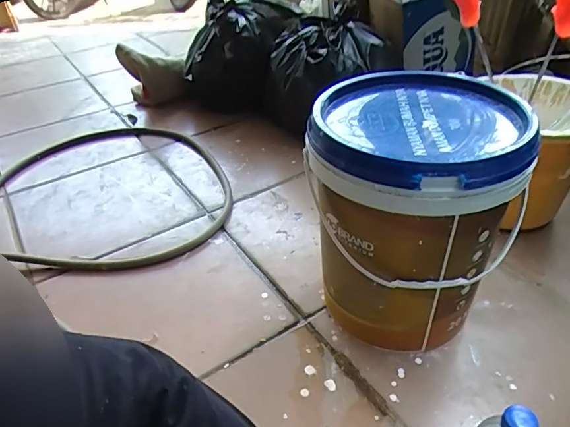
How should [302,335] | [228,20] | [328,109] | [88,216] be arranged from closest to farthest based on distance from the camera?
1. [328,109]
2. [302,335]
3. [88,216]
4. [228,20]

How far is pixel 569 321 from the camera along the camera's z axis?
784 millimetres

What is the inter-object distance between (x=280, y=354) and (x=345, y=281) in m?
0.174

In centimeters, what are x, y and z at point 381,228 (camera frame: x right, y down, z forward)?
(12.8, 2.0, 59.5)

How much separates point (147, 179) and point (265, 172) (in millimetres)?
333

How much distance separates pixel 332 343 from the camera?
78.1 cm

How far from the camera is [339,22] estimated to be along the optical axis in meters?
1.154

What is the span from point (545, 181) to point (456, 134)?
1.144ft

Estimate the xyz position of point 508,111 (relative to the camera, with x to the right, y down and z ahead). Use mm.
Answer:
(317, -145, 638)

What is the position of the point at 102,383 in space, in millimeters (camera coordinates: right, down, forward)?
(-108, 101, 267)

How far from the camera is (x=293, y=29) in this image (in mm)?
1191

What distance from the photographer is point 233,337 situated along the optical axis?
2.612 feet

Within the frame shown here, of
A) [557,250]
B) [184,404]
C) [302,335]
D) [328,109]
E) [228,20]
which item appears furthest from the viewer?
[228,20]

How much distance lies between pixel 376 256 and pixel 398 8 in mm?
893

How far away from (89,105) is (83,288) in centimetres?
114.6

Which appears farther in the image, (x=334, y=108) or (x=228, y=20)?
(x=228, y=20)

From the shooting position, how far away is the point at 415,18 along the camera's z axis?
116.5 centimetres

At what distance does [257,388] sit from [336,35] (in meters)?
0.866

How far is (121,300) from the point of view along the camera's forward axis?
889mm

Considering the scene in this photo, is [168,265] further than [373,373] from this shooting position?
Yes

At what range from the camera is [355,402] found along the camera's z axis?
2.267 ft

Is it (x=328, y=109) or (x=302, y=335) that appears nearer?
(x=328, y=109)

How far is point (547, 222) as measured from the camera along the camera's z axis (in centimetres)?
94.8
